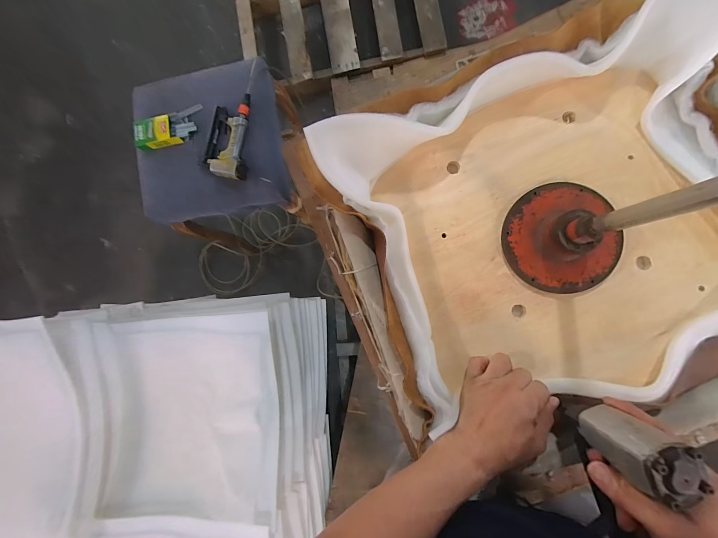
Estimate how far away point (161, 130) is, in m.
0.884
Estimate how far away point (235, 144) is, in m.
0.861
